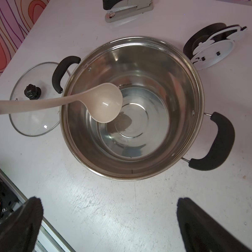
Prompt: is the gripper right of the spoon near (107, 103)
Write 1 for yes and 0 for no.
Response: 1

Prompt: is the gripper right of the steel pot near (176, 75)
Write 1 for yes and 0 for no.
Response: 0

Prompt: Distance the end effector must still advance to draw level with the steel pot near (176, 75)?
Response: About 22.6 centimeters.

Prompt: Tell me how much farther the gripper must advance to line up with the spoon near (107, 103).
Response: Around 24.1 centimeters forward.

